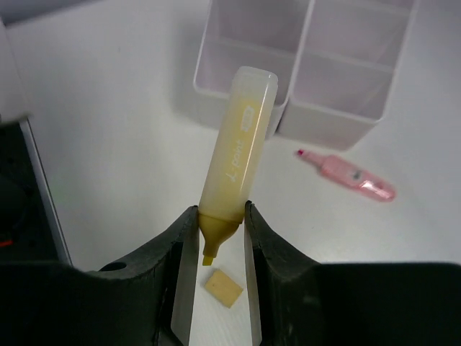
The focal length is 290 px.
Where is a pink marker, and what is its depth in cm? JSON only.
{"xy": [335, 169], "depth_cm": 31.4}
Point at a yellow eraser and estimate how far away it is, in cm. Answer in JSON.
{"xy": [226, 291], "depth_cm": 26.9}
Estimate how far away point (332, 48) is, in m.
0.320
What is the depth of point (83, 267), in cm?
28.0
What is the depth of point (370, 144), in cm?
34.0
